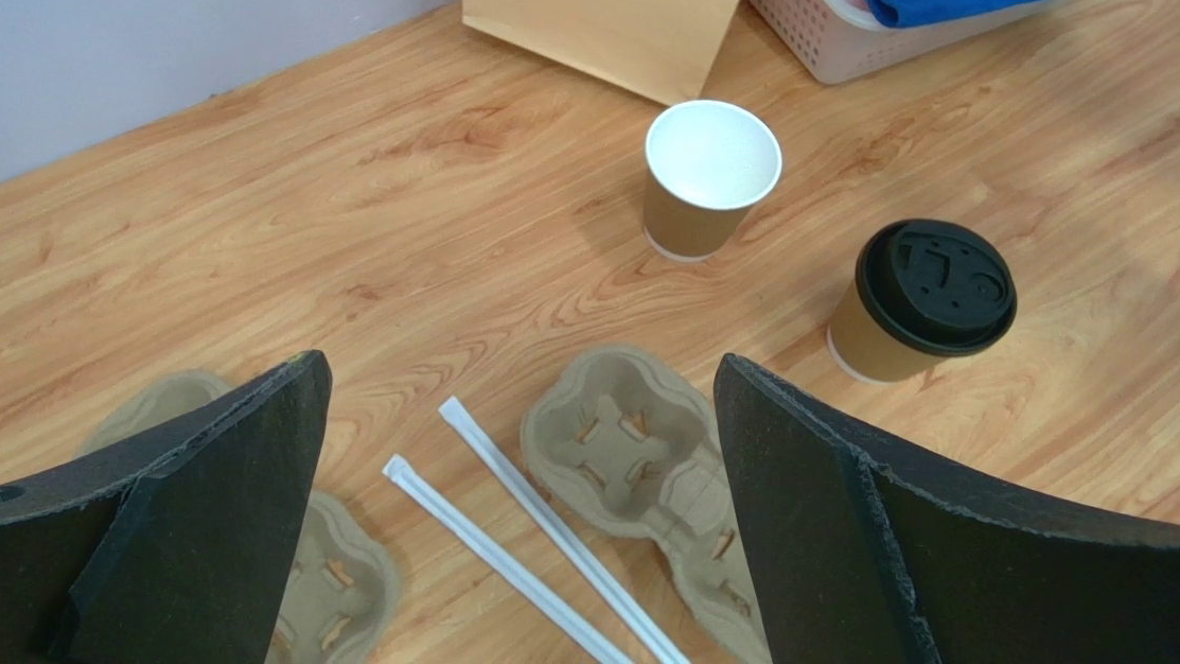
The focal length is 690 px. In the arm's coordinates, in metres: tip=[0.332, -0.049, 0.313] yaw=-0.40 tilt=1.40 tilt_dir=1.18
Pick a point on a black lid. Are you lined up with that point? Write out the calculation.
Black lid: pixel (932, 273)
Going straight down, the gripper lands at: (537, 575)
Offset right in the picture ≈ 0.229 m
Offset up in the picture ≈ 0.151 m
Picture right, in the arm's axes = (cos(yaw), sin(yaw)) = (cos(-0.40), sin(-0.40)) = (0.921, -0.389)
Picture up, in the arm's axes = (-sin(yaw), cos(yaw)) = (0.389, 0.921)
Move = offset right × picture right + offset up × picture up = 0.229 × (0.921, -0.389) + 0.151 × (0.389, 0.921) = (0.270, 0.050) m
New position = tip + move = (0.332, -0.049) + (0.270, 0.050) = (0.602, 0.001) m
Length of the move = √(0.270² + 0.050²) = 0.275 m
Lined up (within 0.02 m)? 0.275 ≥ 0.02, so no
